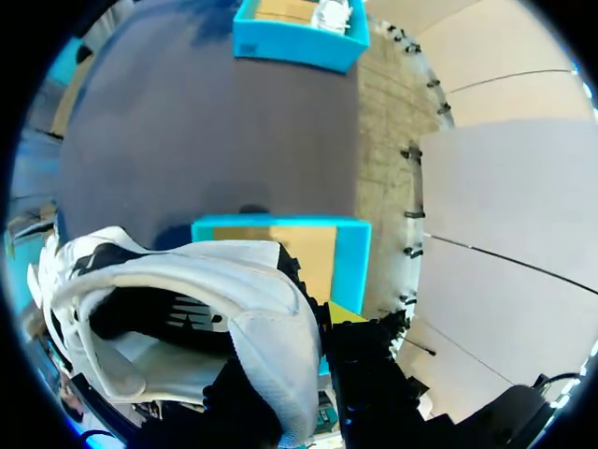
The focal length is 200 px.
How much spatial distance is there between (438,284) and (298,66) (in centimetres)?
166.3

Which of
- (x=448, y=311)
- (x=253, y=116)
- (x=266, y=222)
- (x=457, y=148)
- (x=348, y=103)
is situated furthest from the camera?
(x=448, y=311)

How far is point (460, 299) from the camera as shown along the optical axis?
3.581 feet

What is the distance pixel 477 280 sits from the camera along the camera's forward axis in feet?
3.11

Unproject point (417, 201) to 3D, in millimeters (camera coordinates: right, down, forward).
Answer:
(914, -249, 1536)

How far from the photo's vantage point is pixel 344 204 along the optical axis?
0.48m

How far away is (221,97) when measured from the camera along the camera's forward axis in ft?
1.12

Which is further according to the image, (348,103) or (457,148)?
(457,148)

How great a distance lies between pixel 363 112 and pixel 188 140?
1.32m

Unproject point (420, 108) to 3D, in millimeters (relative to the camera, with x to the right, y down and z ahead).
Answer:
(1030, -1168, 1412)

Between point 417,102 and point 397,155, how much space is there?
27.43 inches

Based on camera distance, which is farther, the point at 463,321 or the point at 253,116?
the point at 463,321

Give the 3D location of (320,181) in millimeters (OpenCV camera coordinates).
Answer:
(20, -112, 449)

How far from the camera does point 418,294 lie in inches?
61.54

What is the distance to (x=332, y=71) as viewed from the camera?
402 mm

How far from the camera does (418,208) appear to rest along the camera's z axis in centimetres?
155.1

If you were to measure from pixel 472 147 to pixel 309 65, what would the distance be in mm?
1153

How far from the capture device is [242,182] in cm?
39.7

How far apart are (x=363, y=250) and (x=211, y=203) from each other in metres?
0.33

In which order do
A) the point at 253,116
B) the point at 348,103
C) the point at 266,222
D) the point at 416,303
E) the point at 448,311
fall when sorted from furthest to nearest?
the point at 416,303 > the point at 448,311 > the point at 348,103 > the point at 253,116 > the point at 266,222

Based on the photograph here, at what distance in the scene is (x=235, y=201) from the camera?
15.74 inches

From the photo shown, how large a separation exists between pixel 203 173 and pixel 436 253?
1.60 m
